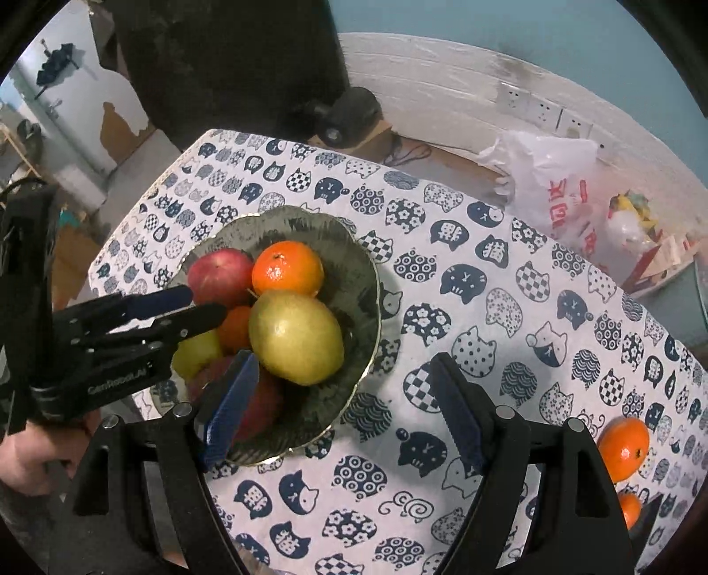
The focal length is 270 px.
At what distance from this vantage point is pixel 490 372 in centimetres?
18.9

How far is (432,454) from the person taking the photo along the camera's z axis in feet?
0.564

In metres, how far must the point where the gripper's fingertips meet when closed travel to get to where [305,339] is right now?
0.059

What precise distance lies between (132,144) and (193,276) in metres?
2.500

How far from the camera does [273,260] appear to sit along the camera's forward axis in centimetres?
23.4

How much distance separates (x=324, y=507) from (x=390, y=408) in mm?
99

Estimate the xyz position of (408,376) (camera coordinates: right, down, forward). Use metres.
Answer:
(0.050, 0.068, 0.196)

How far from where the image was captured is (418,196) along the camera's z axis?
27.1cm

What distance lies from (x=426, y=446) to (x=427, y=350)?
0.076m

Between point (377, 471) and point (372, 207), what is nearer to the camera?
point (377, 471)

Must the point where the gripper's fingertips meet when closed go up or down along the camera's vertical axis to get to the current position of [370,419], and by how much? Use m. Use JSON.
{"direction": "down", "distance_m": 0.064}

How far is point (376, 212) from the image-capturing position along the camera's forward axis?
284mm

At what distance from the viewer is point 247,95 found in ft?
1.755

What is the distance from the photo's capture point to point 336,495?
0.540 ft

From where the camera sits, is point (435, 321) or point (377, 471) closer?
point (377, 471)

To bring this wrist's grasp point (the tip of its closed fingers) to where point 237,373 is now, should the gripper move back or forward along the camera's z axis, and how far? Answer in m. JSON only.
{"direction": "back", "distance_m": 0.035}

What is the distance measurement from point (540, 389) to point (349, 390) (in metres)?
0.169

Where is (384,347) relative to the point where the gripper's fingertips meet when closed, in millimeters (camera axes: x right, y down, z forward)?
(33, 13, 89)

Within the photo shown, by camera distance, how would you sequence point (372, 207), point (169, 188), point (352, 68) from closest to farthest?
1. point (372, 207)
2. point (169, 188)
3. point (352, 68)

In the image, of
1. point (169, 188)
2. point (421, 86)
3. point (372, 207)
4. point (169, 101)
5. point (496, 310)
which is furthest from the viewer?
point (421, 86)

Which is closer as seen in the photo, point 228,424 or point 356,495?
point 228,424

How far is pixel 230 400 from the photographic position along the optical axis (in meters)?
0.082

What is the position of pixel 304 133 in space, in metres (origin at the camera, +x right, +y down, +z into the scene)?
(-0.119, -0.480, 0.755)

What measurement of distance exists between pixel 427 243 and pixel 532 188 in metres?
0.444

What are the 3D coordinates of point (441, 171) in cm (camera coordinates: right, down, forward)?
(31.8, -37.0, 78.1)

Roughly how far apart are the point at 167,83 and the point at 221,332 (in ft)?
2.217

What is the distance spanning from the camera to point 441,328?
204 millimetres
